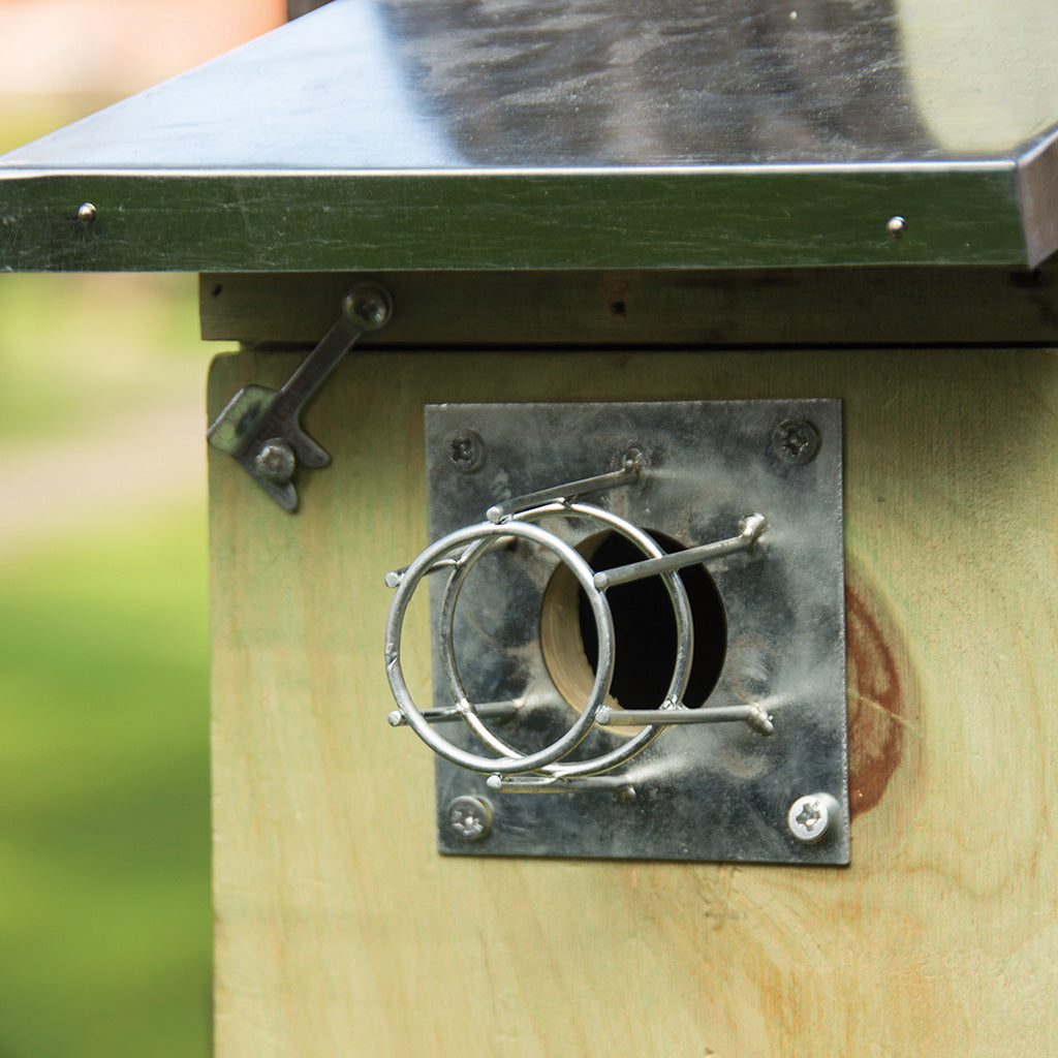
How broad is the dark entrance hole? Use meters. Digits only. 0.034
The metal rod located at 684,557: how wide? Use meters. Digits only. 0.002
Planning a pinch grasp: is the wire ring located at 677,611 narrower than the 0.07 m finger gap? Yes
